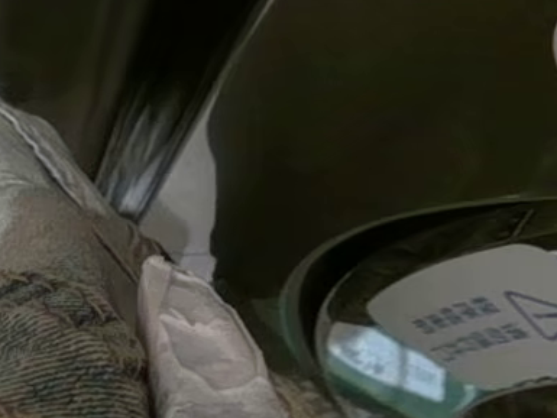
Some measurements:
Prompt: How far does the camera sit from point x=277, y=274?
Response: About 39.4 cm from the camera.

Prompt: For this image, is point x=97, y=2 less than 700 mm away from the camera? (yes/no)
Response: yes

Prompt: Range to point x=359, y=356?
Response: Its depth is about 40.9 cm.

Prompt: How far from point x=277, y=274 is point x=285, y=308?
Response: Just about 2.8 cm.

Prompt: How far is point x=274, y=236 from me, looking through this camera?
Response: 37.3 cm, roughly.

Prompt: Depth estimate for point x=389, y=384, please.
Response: About 41.5 cm from the camera.

